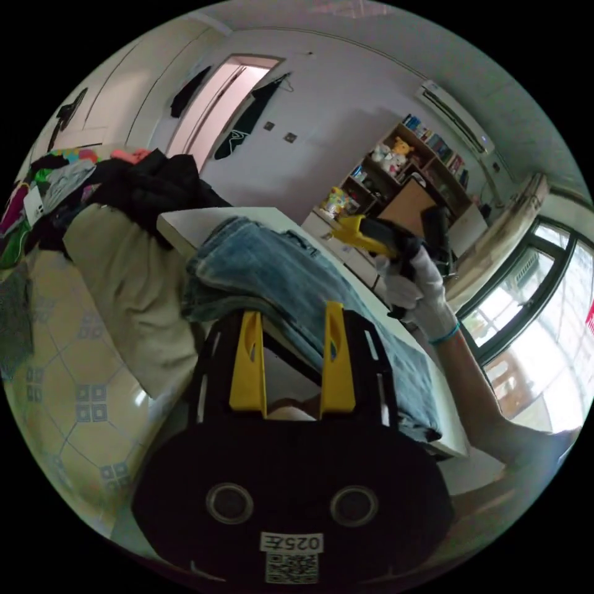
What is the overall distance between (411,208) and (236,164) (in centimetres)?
180.7

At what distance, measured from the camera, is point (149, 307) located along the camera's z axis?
0.892 ft

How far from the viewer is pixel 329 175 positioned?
136.9cm

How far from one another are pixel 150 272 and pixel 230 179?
1.870m

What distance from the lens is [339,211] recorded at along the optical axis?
1.310m

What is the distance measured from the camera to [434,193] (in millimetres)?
1053

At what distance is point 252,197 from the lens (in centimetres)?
161.7

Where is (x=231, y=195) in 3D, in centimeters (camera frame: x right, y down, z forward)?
(-77.2, -120.9, 163.9)

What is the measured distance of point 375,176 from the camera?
3.878 ft

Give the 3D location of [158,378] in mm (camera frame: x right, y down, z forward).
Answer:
(-276, 147, 251)

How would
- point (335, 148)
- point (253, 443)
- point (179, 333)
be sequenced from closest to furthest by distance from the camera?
point (253, 443) < point (179, 333) < point (335, 148)

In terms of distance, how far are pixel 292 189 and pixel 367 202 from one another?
733mm

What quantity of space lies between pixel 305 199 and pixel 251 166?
2.363 feet

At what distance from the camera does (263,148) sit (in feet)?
4.406

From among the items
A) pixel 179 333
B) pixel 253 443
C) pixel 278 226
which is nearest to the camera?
pixel 253 443

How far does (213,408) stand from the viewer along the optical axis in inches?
2.26

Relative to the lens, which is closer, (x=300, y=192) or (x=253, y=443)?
(x=253, y=443)

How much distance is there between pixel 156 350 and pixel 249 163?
6.514ft

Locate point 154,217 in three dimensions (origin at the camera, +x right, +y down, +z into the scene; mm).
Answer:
(-371, -217, 313)

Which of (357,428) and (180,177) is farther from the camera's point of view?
(180,177)

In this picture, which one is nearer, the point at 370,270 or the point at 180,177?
the point at 180,177

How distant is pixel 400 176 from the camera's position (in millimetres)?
1073

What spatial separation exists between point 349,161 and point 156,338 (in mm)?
1862
